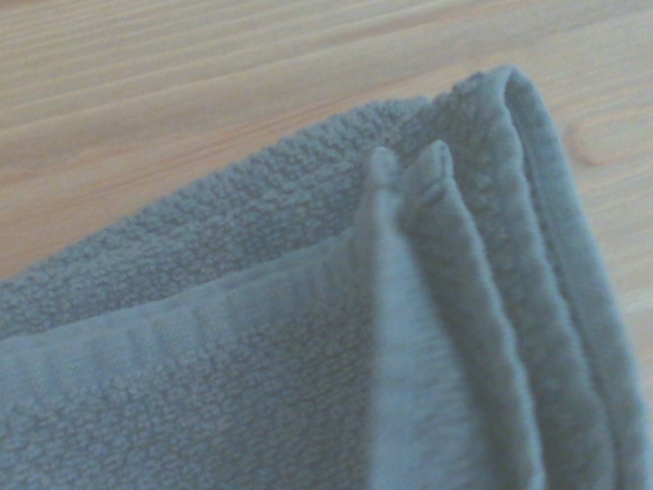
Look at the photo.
The range from the camera to the towel at (264,404) is 0.249 m.
The 3D distance between the towel at (264,404) and point (413,235) comes to 0.066 m.
The camera is separated from point (329,238) by 0.269 m.
From the viewpoint of this photo, point (279,319) is 0.257 m away.
